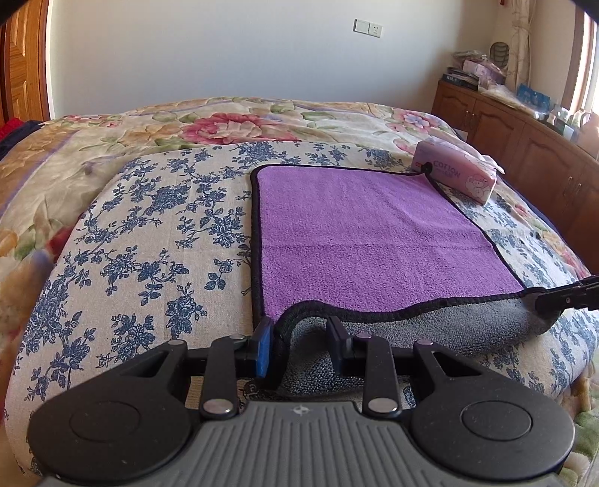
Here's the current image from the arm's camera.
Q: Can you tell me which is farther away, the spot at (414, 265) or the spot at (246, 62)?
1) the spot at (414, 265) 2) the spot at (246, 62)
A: 2
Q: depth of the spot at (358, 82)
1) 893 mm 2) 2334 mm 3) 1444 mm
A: 3
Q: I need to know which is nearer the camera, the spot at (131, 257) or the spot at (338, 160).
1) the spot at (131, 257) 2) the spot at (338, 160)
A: 1
